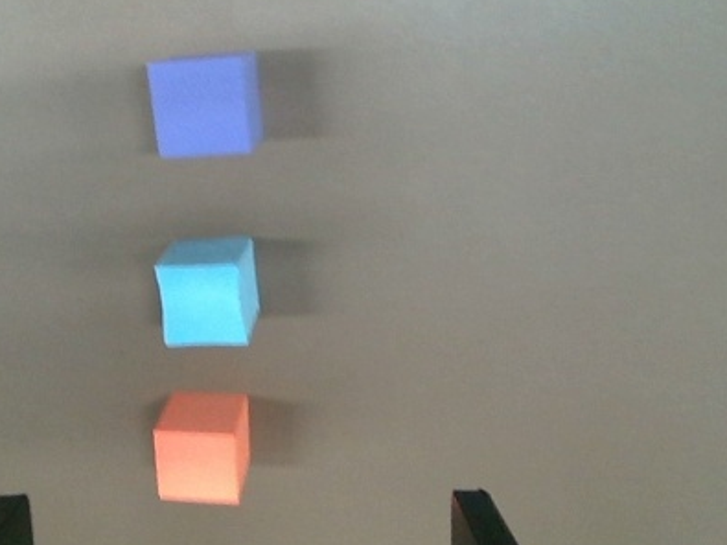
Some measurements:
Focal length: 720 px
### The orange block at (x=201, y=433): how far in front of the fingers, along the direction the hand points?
~35.3 cm.

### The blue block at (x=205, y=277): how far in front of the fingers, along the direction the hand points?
~31.8 cm.

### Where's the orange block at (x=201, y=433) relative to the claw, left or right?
Left.

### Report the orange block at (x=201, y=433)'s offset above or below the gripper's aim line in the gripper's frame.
Down by 12.2 cm.

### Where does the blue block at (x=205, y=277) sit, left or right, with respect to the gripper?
Left.

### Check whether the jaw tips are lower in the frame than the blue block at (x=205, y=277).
Yes.

